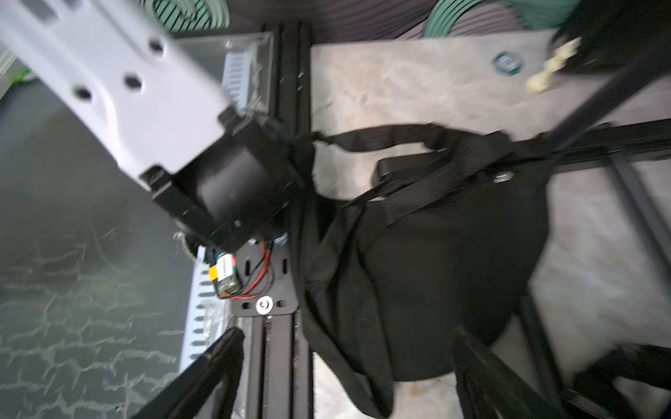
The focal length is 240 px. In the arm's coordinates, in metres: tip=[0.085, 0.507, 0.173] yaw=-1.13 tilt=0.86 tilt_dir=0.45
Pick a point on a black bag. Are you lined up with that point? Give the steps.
Black bag: at (435, 271)
Going straight down, the gripper lands at: (343, 323)
Error right in the image: about 0.094 m
Error up in the image: about 0.047 m
Image right, in the arm's axes = (cos(yaw), sin(yaw)) = (cos(-1.13), sin(-1.13)) = (0.427, -0.904)
Image up, in the arm's axes = (-sin(yaw), cos(yaw)) = (0.904, 0.427)
Move = error right * image right + error up * image up = 0.094 * (0.427, -0.904) + 0.047 * (0.904, 0.427) = (0.083, -0.065) m
New position = tip + move = (0.085, 0.507) + (0.083, -0.065) = (0.168, 0.442) m
Distance to move = sqrt(0.083^2 + (-0.065)^2) = 0.105 m
Lined up (within 0.02 m)? 0.105 >= 0.02, so no
